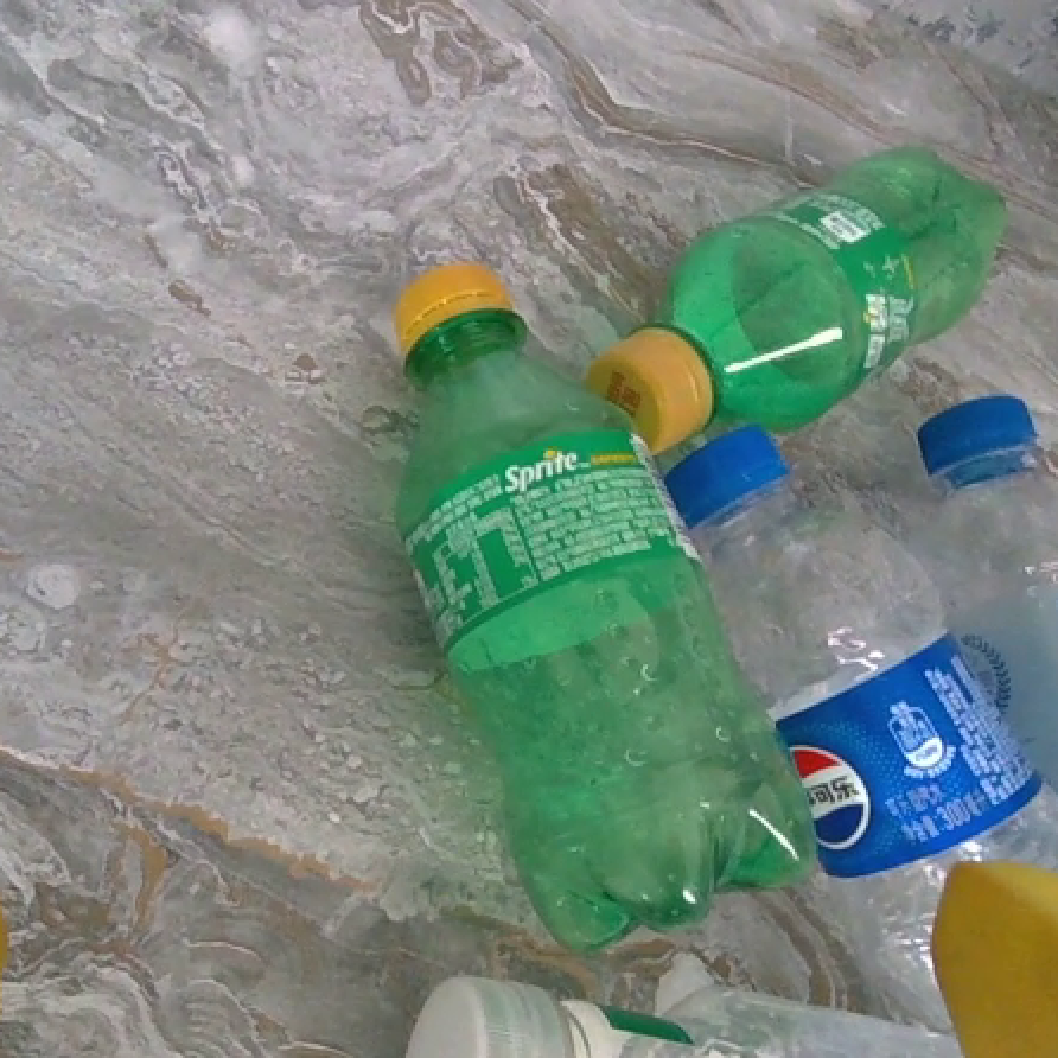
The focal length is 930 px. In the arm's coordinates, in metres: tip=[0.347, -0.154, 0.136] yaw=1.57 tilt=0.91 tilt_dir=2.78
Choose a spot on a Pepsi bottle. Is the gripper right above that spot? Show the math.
Pepsi bottle: at (921, 784)
Where the gripper would land: (231, 934)
Offset right in the image ≈ 0.142 m
Offset up in the image ≈ 0.031 m
Image right, in the arm's axes = (cos(yaw), sin(yaw)) = (cos(1.57), sin(1.57)) = (0.001, 1.000)
Image up, in the arm's axes = (-sin(yaw), cos(yaw)) = (-1.000, 0.001)
Move = offset right · image right + offset up · image up = 0.142 · (0.001, 1.000) + 0.031 · (-1.000, 0.001) = (-0.031, 0.142) m
Goal = tip + move = (0.347, -0.154) + (-0.031, 0.142) = (0.316, -0.012) m
Length of the move = √((-0.031)² + 0.142²) = 0.145 m
Lined up (within 0.02 m)? 0.145 ≥ 0.02, so no
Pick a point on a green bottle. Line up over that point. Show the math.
Green bottle: at (653, 795)
Where the gripper would land: (231, 934)
Offset right in the image ≈ 0.063 m
Offset up in the image ≈ 0.024 m
Image right, in the arm's axes = (cos(yaw), sin(yaw)) = (cos(1.57), sin(1.57)) = (0.001, 1.000)
Image up, in the arm's axes = (-sin(yaw), cos(yaw)) = (-1.000, 0.001)
Move = offset right · image right + offset up · image up = 0.063 · (0.001, 1.000) + 0.024 · (-1.000, 0.001) = (-0.024, 0.063) m
Goal = tip + move = (0.347, -0.154) + (-0.024, 0.063) = (0.323, -0.091) m
Length of the move = √((-0.024)² + 0.063²) = 0.067 m
Lined up to begin with (within 0.02 m)? 0.067 ≥ 0.02, so no
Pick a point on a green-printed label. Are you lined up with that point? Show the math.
Green-printed label: at (862, 243)
Where the gripper would land: (231, 934)
Offset right in the image ≈ 0.139 m
Offset up in the image ≈ 0.172 m
Image right, in the arm's axes = (cos(yaw), sin(yaw)) = (cos(1.57), sin(1.57)) = (0.001, 1.000)
Image up, in the arm's axes = (-sin(yaw), cos(yaw)) = (-1.000, 0.001)
Move = offset right · image right + offset up · image up = 0.139 · (0.001, 1.000) + 0.172 · (-1.000, 0.001) = (-0.172, 0.139) m
Goal = tip + move = (0.347, -0.154) + (-0.172, 0.139) = (0.175, -0.015) m
Length of the move = √((-0.172)² + 0.139²) = 0.221 m
Lined up (within 0.02 m)? 0.221 ≥ 0.02, so no
